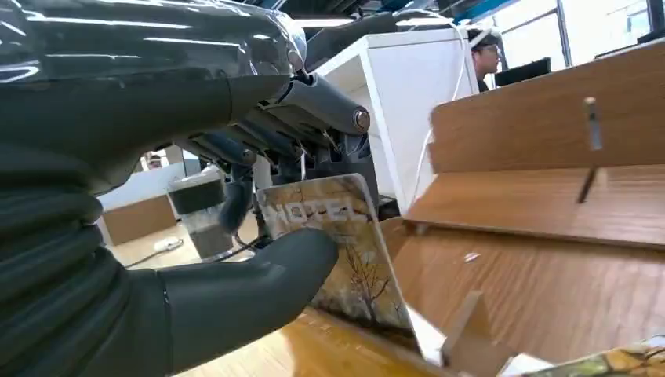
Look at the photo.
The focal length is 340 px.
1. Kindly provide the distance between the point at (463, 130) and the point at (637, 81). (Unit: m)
0.091 m
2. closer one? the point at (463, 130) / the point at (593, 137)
the point at (593, 137)
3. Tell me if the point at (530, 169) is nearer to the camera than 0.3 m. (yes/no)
yes
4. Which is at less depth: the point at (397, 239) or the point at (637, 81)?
the point at (637, 81)
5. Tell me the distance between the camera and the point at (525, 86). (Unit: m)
0.186 m
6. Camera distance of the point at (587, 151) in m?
0.172 m
